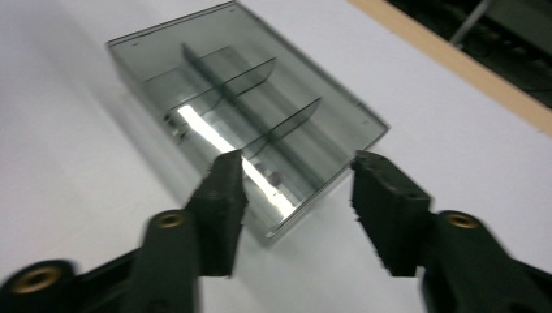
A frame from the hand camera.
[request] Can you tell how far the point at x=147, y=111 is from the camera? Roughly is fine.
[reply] around 238 mm
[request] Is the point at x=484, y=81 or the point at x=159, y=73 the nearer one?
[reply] the point at x=159, y=73
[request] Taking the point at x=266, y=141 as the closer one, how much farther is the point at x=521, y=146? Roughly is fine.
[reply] around 68 mm
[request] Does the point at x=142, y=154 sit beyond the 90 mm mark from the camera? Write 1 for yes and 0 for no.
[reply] 1
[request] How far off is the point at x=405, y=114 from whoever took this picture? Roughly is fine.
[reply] around 290 mm
